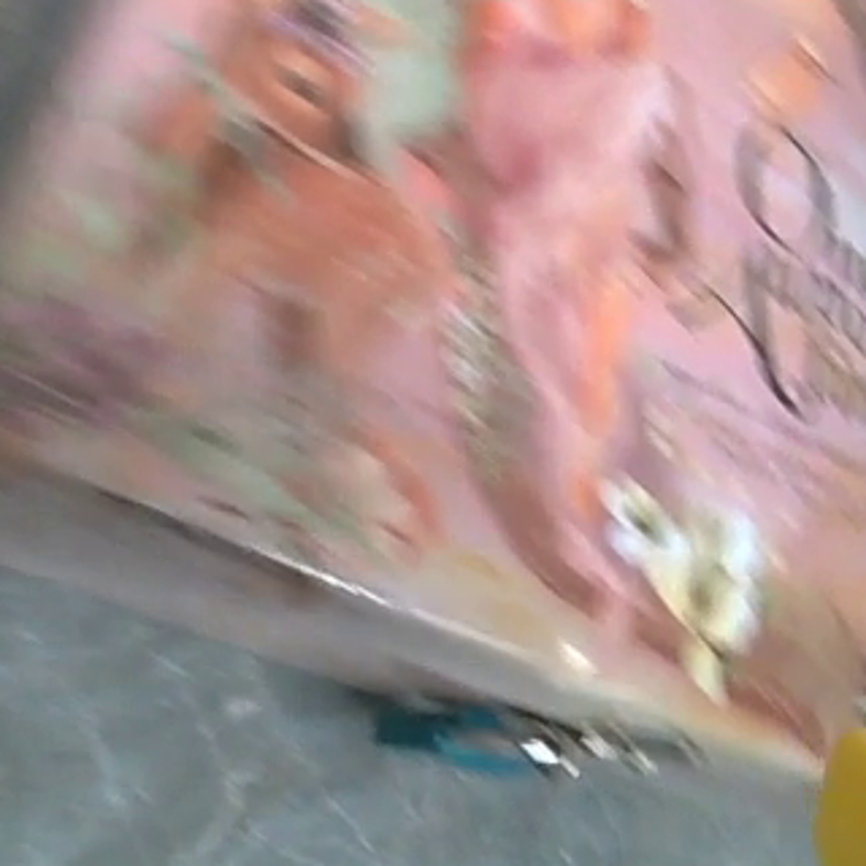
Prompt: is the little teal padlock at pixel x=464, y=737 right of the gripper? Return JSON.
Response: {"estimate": true}

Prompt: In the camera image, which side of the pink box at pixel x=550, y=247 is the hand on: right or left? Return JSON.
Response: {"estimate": "left"}

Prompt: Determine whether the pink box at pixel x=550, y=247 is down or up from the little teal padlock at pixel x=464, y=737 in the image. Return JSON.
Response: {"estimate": "up"}

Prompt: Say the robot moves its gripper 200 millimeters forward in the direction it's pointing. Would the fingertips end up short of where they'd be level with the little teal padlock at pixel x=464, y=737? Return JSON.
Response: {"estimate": false}

